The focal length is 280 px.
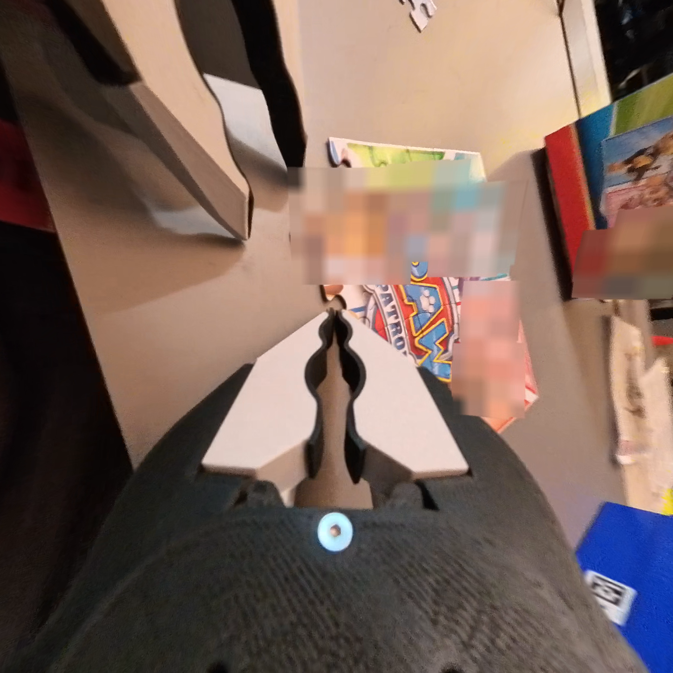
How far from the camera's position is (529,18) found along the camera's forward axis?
333 mm

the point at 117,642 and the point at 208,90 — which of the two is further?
the point at 208,90

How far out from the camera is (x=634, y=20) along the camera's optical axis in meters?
1.209

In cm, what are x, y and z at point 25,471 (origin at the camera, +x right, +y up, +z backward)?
(-14.7, -6.4, -13.4)

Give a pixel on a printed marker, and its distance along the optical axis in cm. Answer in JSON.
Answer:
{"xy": [610, 595], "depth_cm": 24.2}

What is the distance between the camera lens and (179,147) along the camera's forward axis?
0.279 ft

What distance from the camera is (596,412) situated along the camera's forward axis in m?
0.347

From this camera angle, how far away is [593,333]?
1.192ft

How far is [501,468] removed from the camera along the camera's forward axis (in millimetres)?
64

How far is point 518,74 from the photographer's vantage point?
307 mm

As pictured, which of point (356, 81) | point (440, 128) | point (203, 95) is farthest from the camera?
point (440, 128)

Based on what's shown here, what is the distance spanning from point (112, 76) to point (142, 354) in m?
0.085

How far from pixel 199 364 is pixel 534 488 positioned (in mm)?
120

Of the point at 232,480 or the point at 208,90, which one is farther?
the point at 208,90

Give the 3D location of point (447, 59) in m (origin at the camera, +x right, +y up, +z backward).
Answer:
(0.093, 0.234, -0.238)

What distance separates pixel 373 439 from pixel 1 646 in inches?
7.68

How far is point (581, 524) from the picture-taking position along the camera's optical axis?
30.3 cm

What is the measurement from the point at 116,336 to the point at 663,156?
1.429 feet

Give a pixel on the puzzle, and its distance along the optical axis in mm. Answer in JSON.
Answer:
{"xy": [419, 320], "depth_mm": 195}
